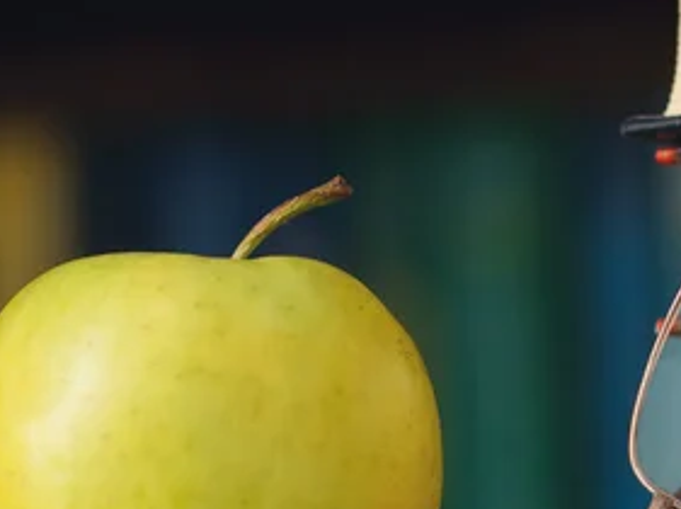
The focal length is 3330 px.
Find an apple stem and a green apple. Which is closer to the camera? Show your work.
Apple stem: pixel (292, 212), depth ~ 54.2 cm
Green apple: pixel (195, 483), depth ~ 48.1 cm
Compare the depths: 48.1 < 54.2
Closer: green apple
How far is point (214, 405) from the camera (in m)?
0.483
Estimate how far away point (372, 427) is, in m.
0.494
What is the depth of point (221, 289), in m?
0.494
